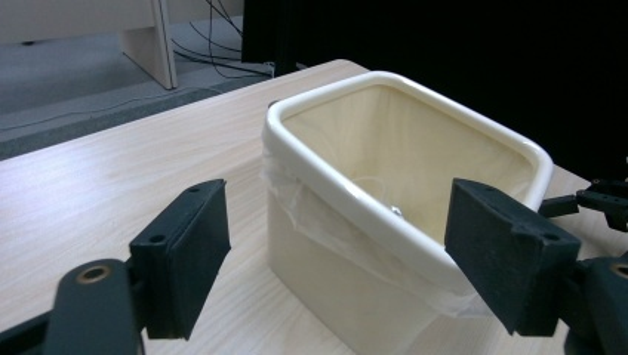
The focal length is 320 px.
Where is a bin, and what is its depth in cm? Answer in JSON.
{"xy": [372, 141], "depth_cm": 32.6}
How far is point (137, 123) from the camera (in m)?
0.42
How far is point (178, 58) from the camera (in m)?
1.98
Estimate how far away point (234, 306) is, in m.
0.26
